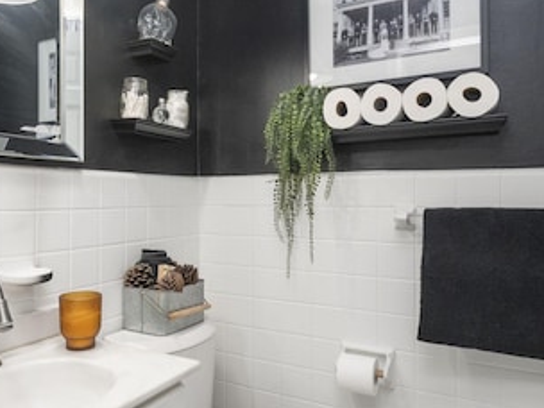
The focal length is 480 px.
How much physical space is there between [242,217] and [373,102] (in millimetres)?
643

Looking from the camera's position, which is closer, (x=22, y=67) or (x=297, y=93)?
(x=22, y=67)

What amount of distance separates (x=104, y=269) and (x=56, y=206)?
11.1 inches

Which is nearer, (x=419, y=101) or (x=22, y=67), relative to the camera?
(x=22, y=67)

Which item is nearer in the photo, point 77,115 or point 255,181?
point 77,115

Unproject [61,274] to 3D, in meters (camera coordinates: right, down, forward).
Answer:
(-0.62, 0.21, 1.32)

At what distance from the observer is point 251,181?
1.87 m

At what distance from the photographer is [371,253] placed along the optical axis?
1.69 meters

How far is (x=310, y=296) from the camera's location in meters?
1.77

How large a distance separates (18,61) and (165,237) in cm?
81

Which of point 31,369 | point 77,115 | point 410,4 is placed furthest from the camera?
point 410,4

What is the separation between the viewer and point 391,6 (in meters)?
1.66

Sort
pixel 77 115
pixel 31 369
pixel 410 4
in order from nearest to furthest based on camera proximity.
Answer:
1. pixel 31 369
2. pixel 77 115
3. pixel 410 4

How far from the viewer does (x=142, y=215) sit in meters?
1.65

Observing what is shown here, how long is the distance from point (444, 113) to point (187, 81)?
3.15 feet

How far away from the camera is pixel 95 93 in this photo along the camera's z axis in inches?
57.7

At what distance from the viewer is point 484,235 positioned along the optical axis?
148 centimetres

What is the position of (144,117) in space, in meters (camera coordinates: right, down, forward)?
(-0.44, -0.29, 1.57)

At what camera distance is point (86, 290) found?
1386 millimetres

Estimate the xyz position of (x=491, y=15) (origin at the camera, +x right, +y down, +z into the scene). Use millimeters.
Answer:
(644, -572, 1558)

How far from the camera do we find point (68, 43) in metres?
1.34

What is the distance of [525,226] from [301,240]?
688 mm

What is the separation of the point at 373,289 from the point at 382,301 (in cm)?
5
